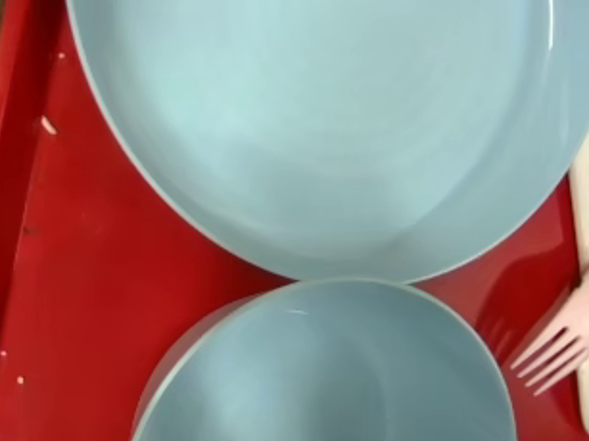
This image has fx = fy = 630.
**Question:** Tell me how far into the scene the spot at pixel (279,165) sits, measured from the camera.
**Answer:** ~20.6cm

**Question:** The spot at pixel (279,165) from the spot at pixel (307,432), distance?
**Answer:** ~9.1cm

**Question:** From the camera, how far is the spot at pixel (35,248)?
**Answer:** ~17.6cm

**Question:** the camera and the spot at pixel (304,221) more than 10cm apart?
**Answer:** yes

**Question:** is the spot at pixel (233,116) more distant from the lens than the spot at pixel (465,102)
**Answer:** no

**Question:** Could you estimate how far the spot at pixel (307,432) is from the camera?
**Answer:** ~21.1cm

